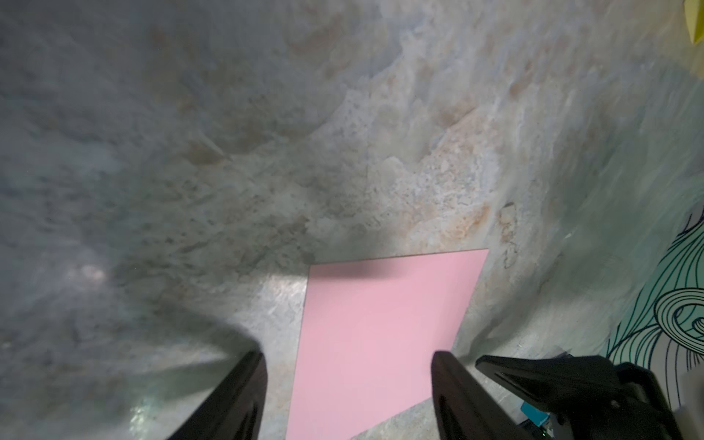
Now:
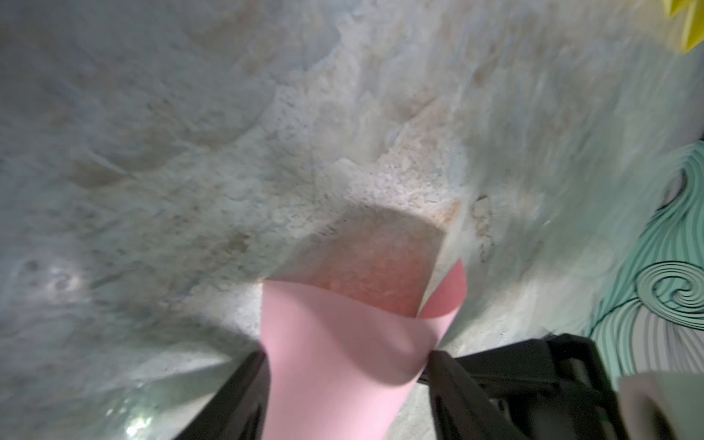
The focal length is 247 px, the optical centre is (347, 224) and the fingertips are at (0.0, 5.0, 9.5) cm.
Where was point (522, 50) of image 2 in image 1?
[554, 68]
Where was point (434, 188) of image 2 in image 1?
[467, 191]
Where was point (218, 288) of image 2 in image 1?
[279, 264]
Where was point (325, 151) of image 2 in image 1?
[378, 149]
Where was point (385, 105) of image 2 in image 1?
[432, 111]
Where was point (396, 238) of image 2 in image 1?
[430, 236]
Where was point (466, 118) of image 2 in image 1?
[500, 128]
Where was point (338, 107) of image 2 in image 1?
[393, 110]
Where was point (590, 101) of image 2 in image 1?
[615, 120]
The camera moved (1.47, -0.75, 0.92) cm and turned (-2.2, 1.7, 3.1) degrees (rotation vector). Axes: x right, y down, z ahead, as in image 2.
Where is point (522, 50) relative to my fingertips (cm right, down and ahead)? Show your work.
In image 1: (554, 68)
Lens distortion: small
Corrected for the turn = (554, 68) rotated by (2.2, -1.7, -3.1) degrees = (538, 47)
Parallax in x = 538 - 522 = 16 px
Pixels from centre = 538 - 347 = 191 px
Depth = (focal length * move right - pixels from centre * move ahead) / parallax = (247 * 1.47 - 191 * 0.92) / 16 = (363.09 - 175.72) / 16 = 187.37 / 16 = 11.7 cm
Right of the camera ~ 8.3 cm
Down from the camera ~ -7.8 cm
Offset = (right, down, depth) - fingertips = (8.3, -7.8, 11.7) - (0.0, 5.0, 9.5) = (8.3, -12.8, 2.2) cm
Between the fingers? no
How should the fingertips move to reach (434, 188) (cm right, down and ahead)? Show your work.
In image 1: (467, 191)
Lens distortion: small
Corrected for the turn = (467, 191) rotated by (2.2, -1.7, -3.1) degrees = (457, 176)
Parallax in x = 457 - 434 = 23 px
Pixels from centre = 457 - 347 = 110 px
Depth = (focal length * move right - pixels from centre * move ahead) / parallax = (247 * 1.47 - 110 * 0.92) / 23 = (363.09 - 101.2) / 23 = 261.89 / 23 = 11.4 cm
Right of the camera = (x - centre x) * depth / focal length = (434 - 347) * 11.4 / 247 = 4.0 cm
Down from the camera = (y - centre y) * depth / focal length = (188 - 224) * 11.4 / 247 = -1.7 cm
Offset = (right, down, depth) - fingertips = (4.0, -1.7, 11.4) - (0.0, 5.0, 9.5) = (4.0, -6.7, 1.9) cm
Between the fingers? no
